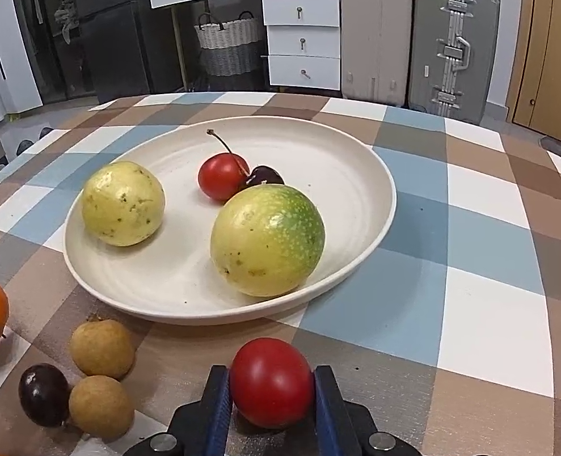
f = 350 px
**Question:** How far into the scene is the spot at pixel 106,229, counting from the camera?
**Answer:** Measured from the camera, the spot at pixel 106,229 is 20 cm away.

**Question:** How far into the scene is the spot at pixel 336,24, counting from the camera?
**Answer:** Measured from the camera, the spot at pixel 336,24 is 170 cm away.

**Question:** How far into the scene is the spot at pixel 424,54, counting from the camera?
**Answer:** Measured from the camera, the spot at pixel 424,54 is 161 cm away.

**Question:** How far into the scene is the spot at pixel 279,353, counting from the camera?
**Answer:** Measured from the camera, the spot at pixel 279,353 is 11 cm away.

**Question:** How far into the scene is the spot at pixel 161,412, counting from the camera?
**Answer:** Measured from the camera, the spot at pixel 161,412 is 14 cm away.

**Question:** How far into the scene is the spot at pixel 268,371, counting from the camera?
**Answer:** Measured from the camera, the spot at pixel 268,371 is 10 cm away.

